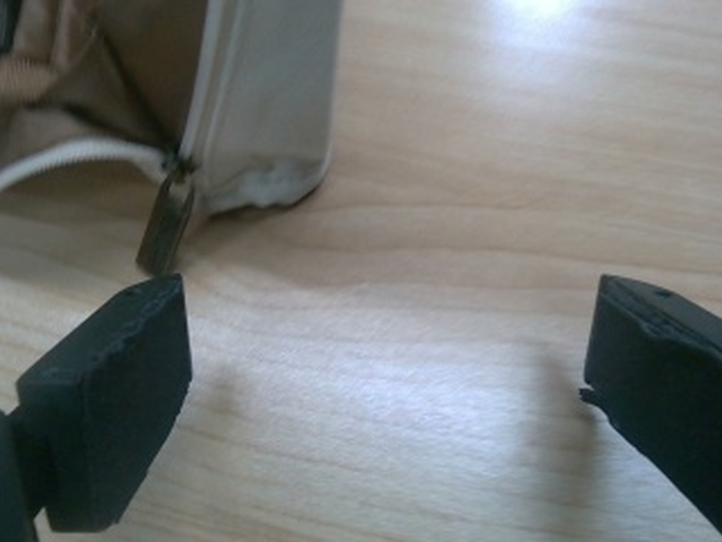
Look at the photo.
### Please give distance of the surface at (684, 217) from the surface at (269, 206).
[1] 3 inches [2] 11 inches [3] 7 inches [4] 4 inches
4

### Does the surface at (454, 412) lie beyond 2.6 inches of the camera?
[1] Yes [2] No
1

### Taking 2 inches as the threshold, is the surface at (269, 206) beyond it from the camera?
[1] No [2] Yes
2

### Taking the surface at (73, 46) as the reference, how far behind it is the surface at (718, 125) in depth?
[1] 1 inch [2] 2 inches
2

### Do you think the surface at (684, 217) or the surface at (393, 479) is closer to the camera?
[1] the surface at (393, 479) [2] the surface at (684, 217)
1

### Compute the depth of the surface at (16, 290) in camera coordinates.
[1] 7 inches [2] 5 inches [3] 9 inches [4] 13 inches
2

